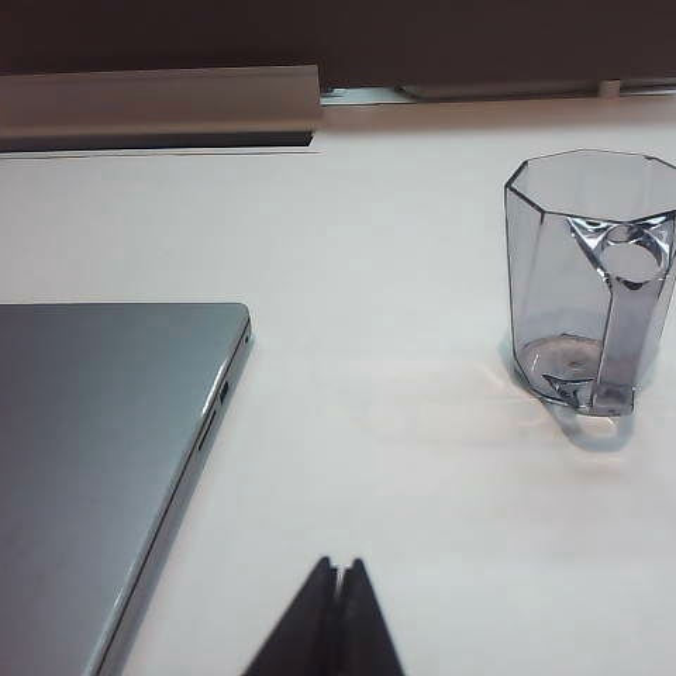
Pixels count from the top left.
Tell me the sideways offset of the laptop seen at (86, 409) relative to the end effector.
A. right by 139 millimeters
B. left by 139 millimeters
B. left by 139 millimeters
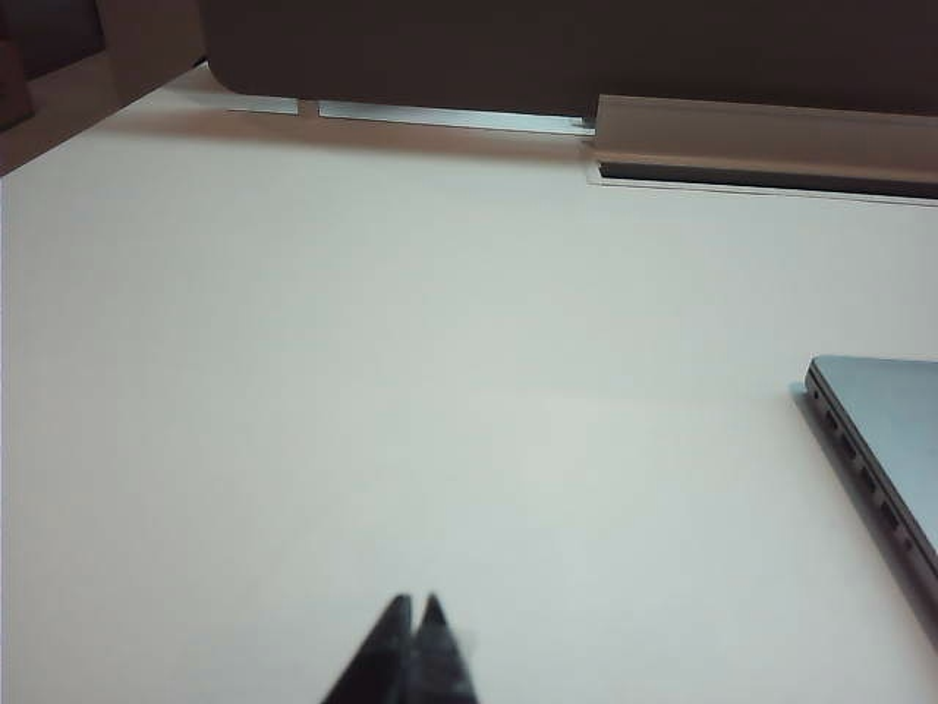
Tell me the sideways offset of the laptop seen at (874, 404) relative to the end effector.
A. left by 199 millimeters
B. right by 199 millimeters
B. right by 199 millimeters
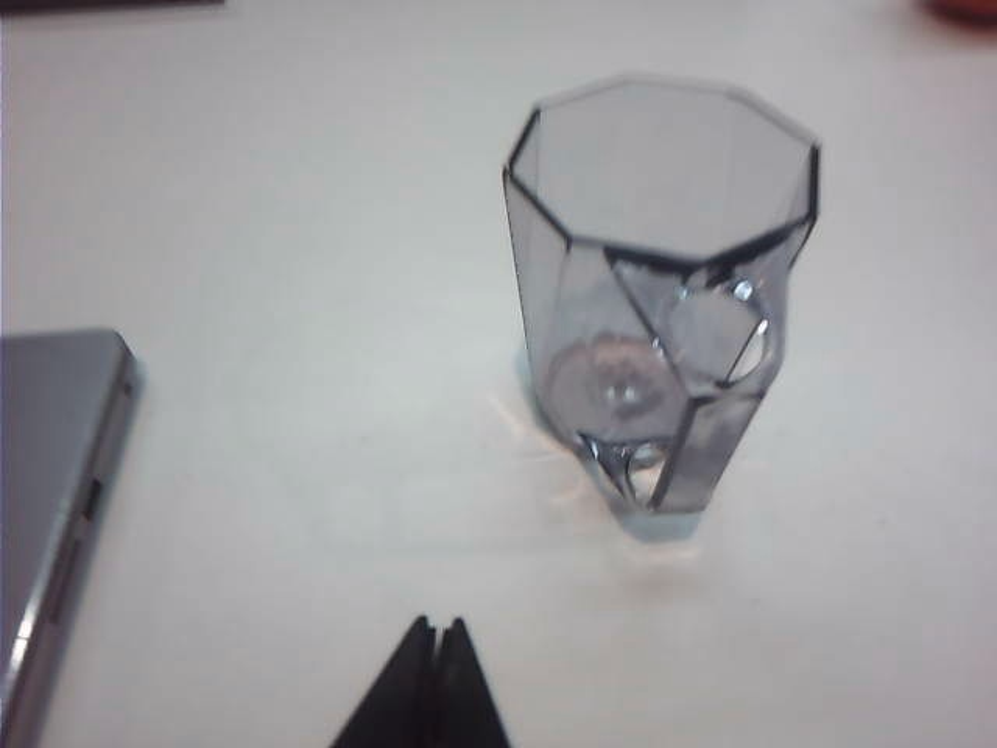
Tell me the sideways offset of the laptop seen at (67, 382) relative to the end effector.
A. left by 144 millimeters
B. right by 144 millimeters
A. left by 144 millimeters
